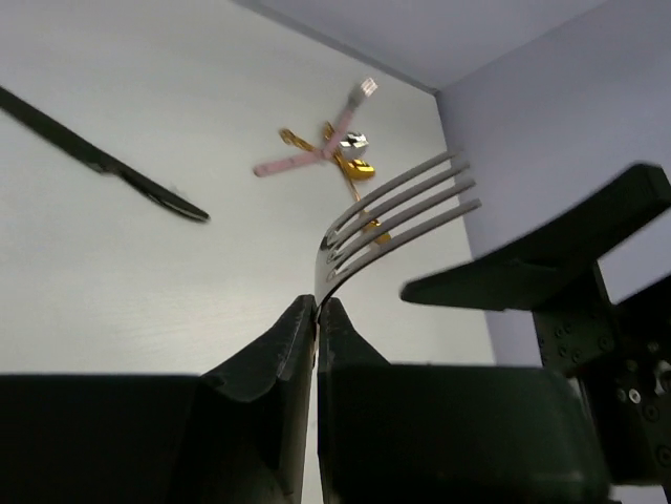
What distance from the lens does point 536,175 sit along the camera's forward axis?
797 mm

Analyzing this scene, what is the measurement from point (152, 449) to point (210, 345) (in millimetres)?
383

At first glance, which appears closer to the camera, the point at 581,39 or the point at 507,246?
the point at 507,246

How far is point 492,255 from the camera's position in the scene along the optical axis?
19.9 centimetres

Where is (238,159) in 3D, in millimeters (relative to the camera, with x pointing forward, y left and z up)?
(469, 106, 113)

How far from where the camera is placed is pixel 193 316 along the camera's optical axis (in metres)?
0.39

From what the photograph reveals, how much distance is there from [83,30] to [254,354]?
42.3 centimetres

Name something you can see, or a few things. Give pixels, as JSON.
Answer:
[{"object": "teal-handled fork", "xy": [351, 238]}]

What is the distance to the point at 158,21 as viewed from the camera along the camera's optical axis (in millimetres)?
432

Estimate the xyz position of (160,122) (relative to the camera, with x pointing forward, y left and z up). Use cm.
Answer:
(41.0, 17.2, 13.7)

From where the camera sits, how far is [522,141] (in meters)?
0.81

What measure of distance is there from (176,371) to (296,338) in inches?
11.99

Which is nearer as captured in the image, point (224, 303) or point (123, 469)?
point (123, 469)

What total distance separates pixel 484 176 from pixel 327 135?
1.429 feet

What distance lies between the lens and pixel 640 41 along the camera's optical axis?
0.68m

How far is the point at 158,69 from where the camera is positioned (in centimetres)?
42.1

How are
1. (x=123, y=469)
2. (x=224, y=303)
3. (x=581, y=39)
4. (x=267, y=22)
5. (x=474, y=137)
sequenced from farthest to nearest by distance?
(x=474, y=137) > (x=581, y=39) > (x=267, y=22) > (x=224, y=303) > (x=123, y=469)

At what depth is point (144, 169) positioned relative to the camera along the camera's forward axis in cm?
38.7
